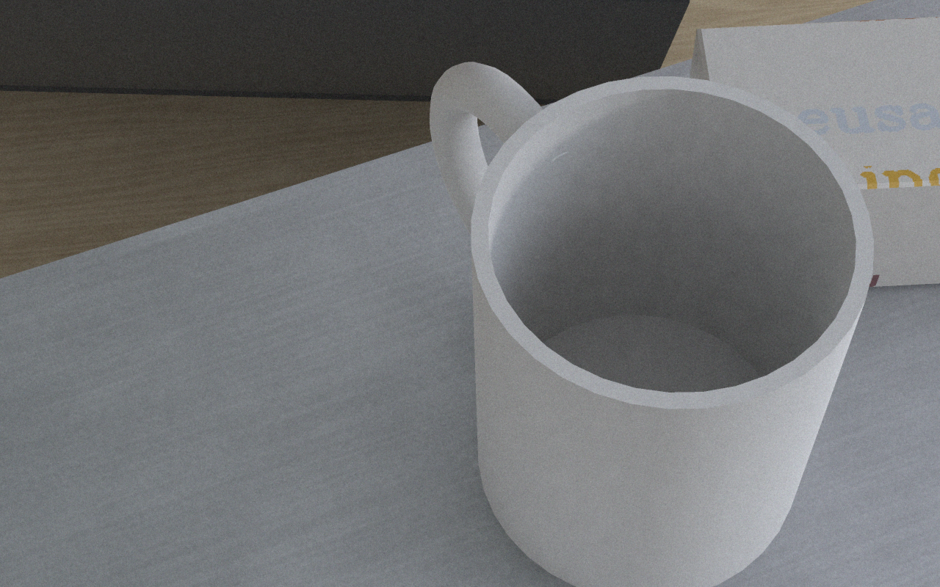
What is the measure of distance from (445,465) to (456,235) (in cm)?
5.9

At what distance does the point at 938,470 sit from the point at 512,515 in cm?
9.2

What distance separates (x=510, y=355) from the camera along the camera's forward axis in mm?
269

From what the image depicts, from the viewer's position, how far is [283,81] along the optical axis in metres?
0.677

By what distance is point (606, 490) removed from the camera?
286 millimetres

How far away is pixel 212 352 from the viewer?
1.177 ft

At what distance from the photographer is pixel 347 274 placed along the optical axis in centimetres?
36.9

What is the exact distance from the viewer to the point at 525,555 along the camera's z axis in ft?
1.088

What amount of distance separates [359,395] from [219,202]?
0.346m

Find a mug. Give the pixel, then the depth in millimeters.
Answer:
(651,294), 349 millimeters

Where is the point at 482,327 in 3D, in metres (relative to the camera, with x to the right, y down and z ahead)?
(0.002, 0.006, 0.280)

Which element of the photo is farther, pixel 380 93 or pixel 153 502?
pixel 380 93

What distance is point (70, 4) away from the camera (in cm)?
53.1

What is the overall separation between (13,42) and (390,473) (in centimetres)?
33.3

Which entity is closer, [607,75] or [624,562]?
[624,562]

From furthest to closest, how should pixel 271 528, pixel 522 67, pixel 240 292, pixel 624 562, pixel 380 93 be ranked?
pixel 380 93
pixel 522 67
pixel 240 292
pixel 271 528
pixel 624 562

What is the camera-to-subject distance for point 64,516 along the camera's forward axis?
33.8 centimetres

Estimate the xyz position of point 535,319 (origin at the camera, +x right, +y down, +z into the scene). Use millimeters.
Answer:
(14, 6, 342)
